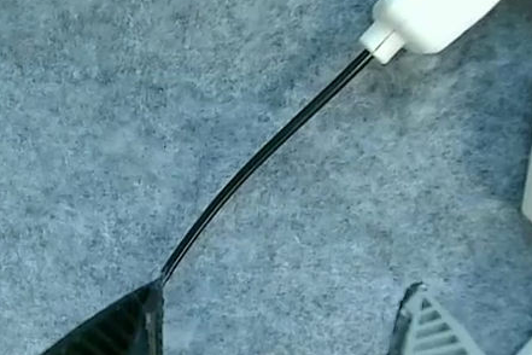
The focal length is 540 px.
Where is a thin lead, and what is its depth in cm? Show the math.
Pixel: (263, 157)
Endpoints: (160, 272), (364, 51)
Apparent size = √((364 − 160)² + (272 − 51)²) = 301 px
Actual size ≈ 9.4 cm
Depth = focal length × actual size / apparent size = 540 × 9.4 / 301 = 16.9 cm
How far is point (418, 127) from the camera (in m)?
0.163
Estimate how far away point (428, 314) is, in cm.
11.3
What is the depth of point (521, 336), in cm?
16.5
